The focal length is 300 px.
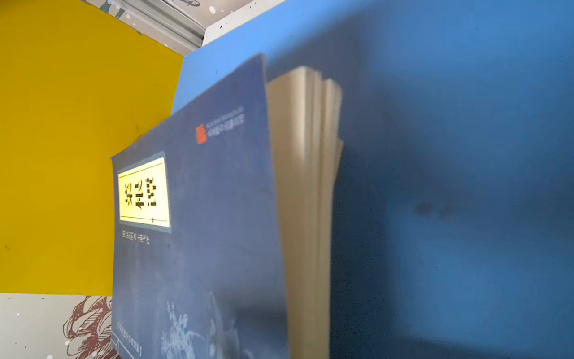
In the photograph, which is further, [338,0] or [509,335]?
[338,0]

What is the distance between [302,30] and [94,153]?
17.1 cm

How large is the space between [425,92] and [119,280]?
0.707 feet

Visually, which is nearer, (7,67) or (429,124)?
(429,124)

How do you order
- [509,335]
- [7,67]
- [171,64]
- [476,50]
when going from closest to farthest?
[509,335]
[476,50]
[7,67]
[171,64]

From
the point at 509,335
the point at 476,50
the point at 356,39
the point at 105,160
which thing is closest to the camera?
the point at 509,335

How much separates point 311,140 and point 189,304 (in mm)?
80

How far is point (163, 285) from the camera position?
139 mm

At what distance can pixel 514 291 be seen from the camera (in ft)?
0.25

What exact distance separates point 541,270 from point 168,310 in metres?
0.13

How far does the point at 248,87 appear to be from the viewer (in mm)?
86

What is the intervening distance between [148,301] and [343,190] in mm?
120

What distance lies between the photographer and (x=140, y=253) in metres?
0.17

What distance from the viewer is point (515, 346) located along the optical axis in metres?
0.07

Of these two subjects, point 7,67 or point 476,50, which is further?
point 7,67

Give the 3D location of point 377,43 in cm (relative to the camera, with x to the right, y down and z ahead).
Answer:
(3.1, -4.5, 11.9)

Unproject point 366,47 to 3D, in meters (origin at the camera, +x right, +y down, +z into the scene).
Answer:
(0.028, -0.045, 0.122)

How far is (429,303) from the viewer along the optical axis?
0.09 metres

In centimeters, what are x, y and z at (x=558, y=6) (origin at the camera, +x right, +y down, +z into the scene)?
(6.3, -3.8, 8.5)

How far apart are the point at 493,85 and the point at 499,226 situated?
0.04 metres

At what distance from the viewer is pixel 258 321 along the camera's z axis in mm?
81

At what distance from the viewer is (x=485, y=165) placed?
8.7 centimetres

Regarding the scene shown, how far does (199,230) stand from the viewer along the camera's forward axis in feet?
0.36
